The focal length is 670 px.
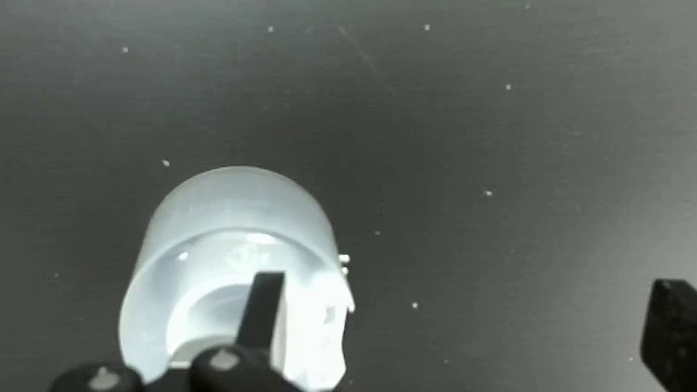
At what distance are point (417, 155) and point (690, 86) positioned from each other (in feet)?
0.299

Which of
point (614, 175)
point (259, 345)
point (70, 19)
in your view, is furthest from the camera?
point (614, 175)

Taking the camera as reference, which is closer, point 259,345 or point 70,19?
point 259,345

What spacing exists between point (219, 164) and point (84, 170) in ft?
0.128

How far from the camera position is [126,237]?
0.676ft

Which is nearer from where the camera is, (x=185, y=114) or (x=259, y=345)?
(x=259, y=345)

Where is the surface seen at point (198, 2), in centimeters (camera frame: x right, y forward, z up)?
(-4.1, 18.7, 5.3)

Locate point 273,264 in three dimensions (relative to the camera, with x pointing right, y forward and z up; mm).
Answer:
(-18, 163, -17)

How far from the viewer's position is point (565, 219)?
8.96 inches

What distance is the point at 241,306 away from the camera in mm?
156

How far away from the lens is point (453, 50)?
202mm

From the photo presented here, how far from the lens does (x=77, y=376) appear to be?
0.104m

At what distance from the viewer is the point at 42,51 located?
18.5 cm

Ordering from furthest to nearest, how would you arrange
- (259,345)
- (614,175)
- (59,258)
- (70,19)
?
1. (614,175)
2. (59,258)
3. (70,19)
4. (259,345)

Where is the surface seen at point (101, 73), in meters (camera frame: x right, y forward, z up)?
(-0.069, 0.189, 0.034)

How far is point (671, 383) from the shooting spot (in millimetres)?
145

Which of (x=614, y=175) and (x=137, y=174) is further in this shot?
(x=614, y=175)

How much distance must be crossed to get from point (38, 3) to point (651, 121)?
0.187 m

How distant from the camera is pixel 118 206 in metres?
0.202

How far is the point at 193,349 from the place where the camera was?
0.470 feet

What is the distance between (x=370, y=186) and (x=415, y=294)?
0.043 metres

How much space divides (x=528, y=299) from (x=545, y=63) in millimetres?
82

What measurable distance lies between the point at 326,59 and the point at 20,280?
116 millimetres
